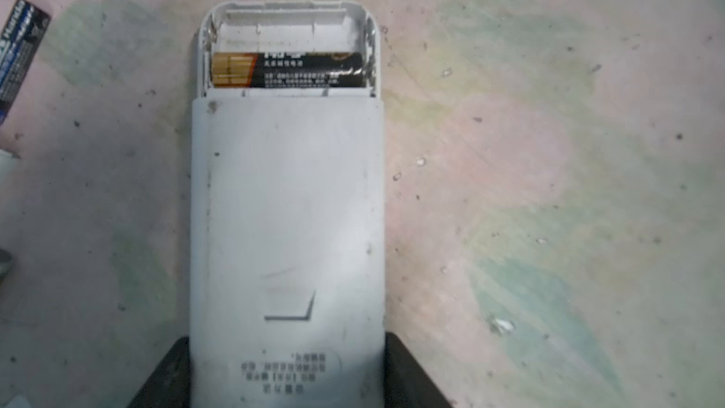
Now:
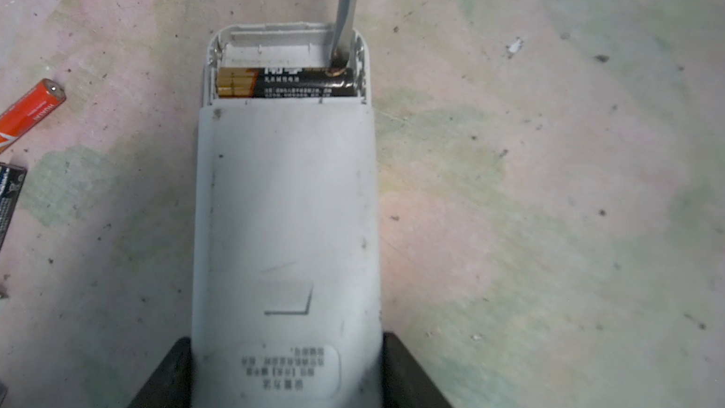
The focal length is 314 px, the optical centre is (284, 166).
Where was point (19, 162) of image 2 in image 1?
[42, 6]
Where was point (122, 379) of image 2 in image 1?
[158, 255]
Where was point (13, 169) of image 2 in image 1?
[38, 9]
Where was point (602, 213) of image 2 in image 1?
[679, 137]
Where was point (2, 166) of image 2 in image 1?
[25, 2]
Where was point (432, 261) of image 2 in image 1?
[509, 165]
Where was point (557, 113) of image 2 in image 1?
[655, 35]
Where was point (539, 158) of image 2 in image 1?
[629, 78]
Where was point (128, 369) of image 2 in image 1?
[166, 245]
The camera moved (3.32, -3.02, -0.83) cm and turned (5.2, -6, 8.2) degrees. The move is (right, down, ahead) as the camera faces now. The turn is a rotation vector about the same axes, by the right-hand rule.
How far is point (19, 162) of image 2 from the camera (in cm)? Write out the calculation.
Match in image 1: (42, 6)
Lens distortion: small, but non-square pixels can throw off triangulation
Depth ~ 14.0 cm
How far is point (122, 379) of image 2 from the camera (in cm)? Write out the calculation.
Match in image 1: (158, 255)
Lens distortion: small, but non-square pixels can throw off triangulation
Depth ~ 11.6 cm
